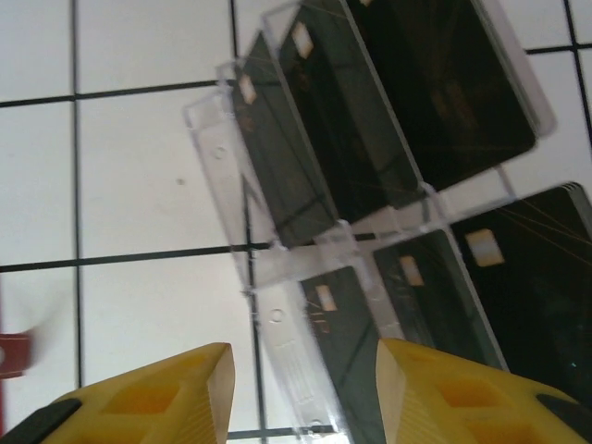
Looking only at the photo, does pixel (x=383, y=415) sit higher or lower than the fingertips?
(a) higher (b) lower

(b)

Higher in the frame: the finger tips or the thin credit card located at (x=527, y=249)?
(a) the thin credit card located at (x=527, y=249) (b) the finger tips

(a)

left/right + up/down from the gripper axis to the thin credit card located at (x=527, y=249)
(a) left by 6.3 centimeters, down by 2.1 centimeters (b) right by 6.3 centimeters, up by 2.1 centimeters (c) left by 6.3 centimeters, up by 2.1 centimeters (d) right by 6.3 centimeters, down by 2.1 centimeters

(b)

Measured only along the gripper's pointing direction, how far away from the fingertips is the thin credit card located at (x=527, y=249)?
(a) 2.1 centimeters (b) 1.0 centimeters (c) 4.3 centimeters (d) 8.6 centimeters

(a)

